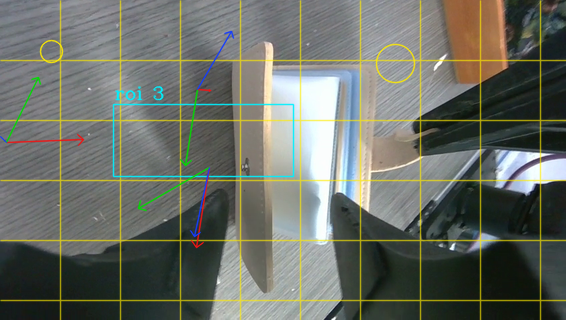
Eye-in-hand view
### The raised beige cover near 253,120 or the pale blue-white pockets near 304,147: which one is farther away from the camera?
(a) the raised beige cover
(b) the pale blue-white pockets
b

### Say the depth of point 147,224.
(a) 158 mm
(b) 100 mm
a

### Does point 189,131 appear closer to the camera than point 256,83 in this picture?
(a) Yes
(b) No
b

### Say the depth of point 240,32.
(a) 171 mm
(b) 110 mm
a

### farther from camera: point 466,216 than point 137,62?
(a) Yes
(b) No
a

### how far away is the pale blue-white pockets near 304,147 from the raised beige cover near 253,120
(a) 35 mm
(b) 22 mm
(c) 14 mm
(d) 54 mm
a

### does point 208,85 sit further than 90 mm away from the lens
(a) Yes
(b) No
a

